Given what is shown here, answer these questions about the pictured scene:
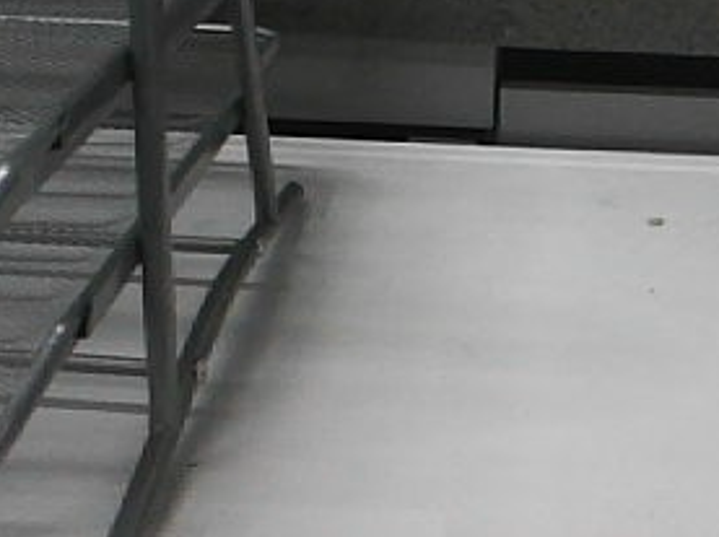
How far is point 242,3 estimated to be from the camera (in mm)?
502

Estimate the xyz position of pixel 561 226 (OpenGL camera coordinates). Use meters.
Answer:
(0.096, 0.020, -0.600)

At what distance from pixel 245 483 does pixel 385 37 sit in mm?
316

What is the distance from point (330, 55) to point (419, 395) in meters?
0.267

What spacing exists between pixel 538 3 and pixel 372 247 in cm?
16.1

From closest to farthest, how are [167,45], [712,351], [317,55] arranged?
[167,45] → [712,351] → [317,55]

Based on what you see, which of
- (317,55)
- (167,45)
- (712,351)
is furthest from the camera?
(317,55)

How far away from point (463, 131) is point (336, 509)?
1.063 ft

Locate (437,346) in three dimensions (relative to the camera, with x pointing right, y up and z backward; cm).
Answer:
(3.1, -3.1, -50.4)

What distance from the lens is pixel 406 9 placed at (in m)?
0.659

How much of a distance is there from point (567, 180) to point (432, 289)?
0.134m

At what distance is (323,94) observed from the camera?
696 mm

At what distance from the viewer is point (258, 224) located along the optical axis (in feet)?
1.839

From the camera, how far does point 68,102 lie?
1.193 ft

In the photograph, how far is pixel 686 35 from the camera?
2.087ft

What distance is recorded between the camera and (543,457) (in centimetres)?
43.5

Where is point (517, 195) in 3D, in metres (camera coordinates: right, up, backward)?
(0.078, 0.036, -0.631)

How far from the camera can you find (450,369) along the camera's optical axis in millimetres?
488

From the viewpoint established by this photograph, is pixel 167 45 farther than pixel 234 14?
No

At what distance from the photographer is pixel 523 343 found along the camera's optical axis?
504mm

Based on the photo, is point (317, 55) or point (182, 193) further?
point (317, 55)

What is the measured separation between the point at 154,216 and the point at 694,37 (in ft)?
1.111
